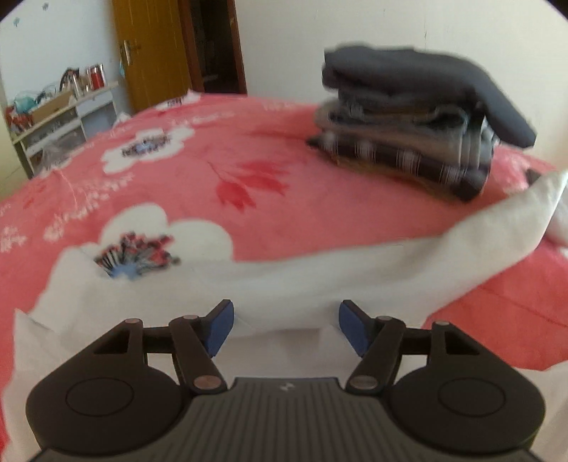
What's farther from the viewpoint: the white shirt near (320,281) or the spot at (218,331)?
white shirt near (320,281)
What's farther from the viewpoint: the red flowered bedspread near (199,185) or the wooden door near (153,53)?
wooden door
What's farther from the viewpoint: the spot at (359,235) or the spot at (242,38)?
spot at (242,38)
